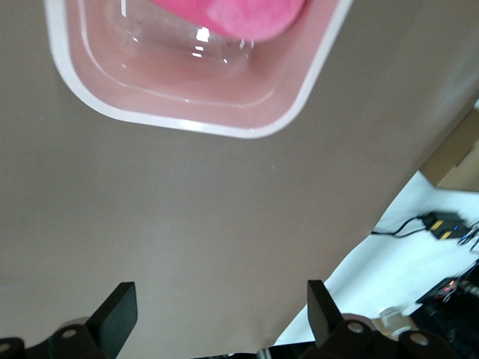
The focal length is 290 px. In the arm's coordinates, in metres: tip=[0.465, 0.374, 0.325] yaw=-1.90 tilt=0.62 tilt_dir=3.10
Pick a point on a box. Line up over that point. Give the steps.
Box: at (187, 123)
Spot straight below the gripper: (192, 128)
Offset right in the image ≈ -0.005 m
Offset up in the image ≈ 0.006 m
Image right, in the arm's axes = (cos(yaw), sin(yaw)) = (cos(-1.90), sin(-1.90)) = (-0.323, -0.946)
Image up, in the arm's axes = (-sin(yaw), cos(yaw)) = (0.946, -0.323)
Move = offset right · image right + offset up · image up = -0.005 · (-0.323, -0.946) + 0.006 · (0.946, -0.323) = (0.007, 0.003) m
New position = tip + move = (0.465, 0.374) + (0.007, 0.003) = (0.472, 0.377) m
Length of the move = √(0.007² + 0.003²) = 0.008 m
Lined up before the move (within 0.02 m)? 0.008 < 0.02, so yes
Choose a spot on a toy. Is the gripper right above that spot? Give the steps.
Toy: at (239, 15)
Spot straight below the gripper: (192, 128)
Offset right in the image ≈ 0.066 m
Offset up in the image ≈ 0.087 m
Image right, in the arm's axes = (cos(yaw), sin(yaw)) = (cos(-1.90), sin(-1.90)) = (-0.323, -0.946)
Image up, in the arm's axes = (-sin(yaw), cos(yaw)) = (0.946, -0.323)
Move = offset right · image right + offset up · image up = 0.066 · (-0.323, -0.946) + 0.087 · (0.946, -0.323) = (0.061, -0.091) m
New position = tip + move = (0.465, 0.374) + (0.061, -0.091) = (0.526, 0.283) m
Length of the move = √(0.061² + (-0.091)²) = 0.110 m
Lined up (within 0.02 m)? 0.110 ≥ 0.02, so no
